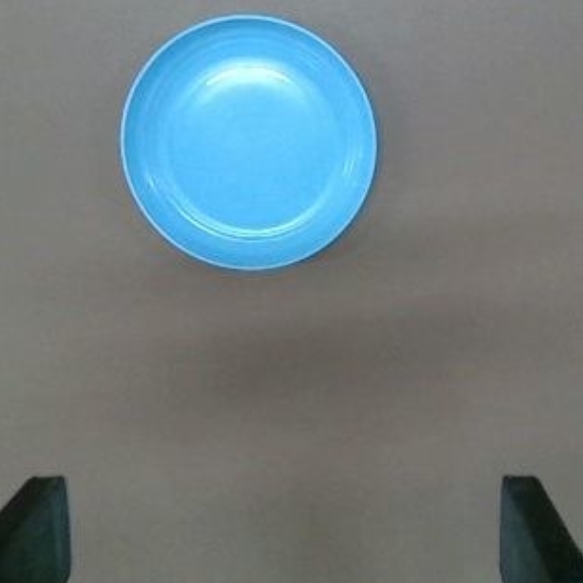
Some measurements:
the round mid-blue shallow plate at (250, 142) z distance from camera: 23.0 in.
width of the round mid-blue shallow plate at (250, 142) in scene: 7.8 in.
